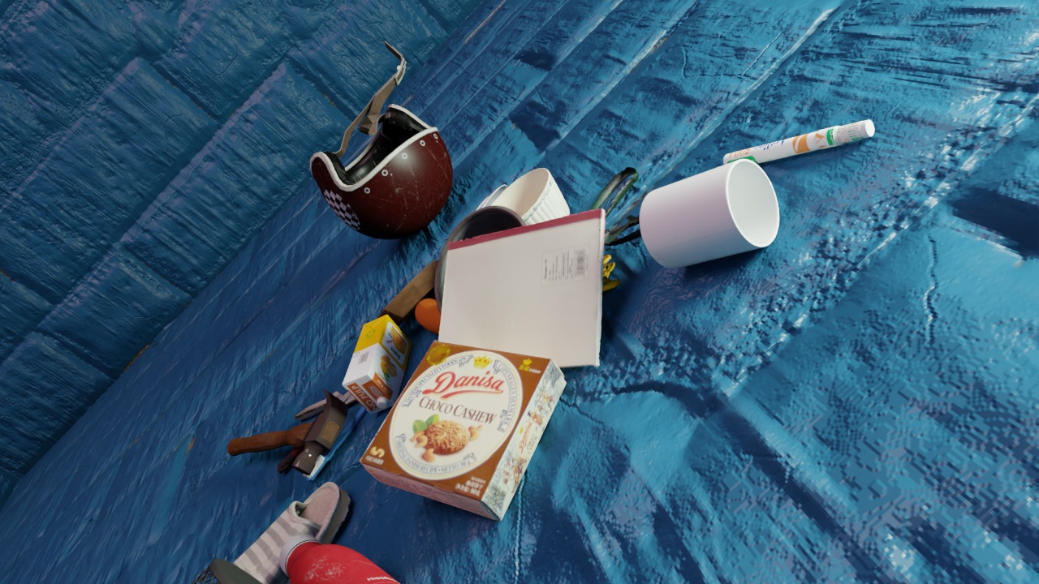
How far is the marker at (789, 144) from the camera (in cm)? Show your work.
Opposite edges: (723, 162), (874, 126)
Physical size parallel to the image plane: about 14.0 cm
Apparent size = sqrt((874 - 723)^2 + (162 - 126)^2) = 155 px
Focal length: about 740 px
Depth = focal length * physical size / apparent size = 740 * 14.0 / 155 = 66.8 cm
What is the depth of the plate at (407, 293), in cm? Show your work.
Opposite edges: (436, 261), (384, 315)
Physical size parallel to the image plane: about 10.5 cm
Apparent size = sqrt((436 - 384)^2 + (315 - 261)^2) = 75 px
Depth = focal length * physical size / apparent size = 740 * 10.5 / 75 = 103.6 cm
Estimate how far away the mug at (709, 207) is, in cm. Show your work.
Opposite edges: (641, 237), (776, 194)
Physical size parallel to the image plane: about 12.3 cm
Apparent size = sqrt((776 - 641)^2 + (237 - 194)^2) = 142 px
Depth = focal length * physical size / apparent size = 740 * 12.3 / 142 = 64.1 cm
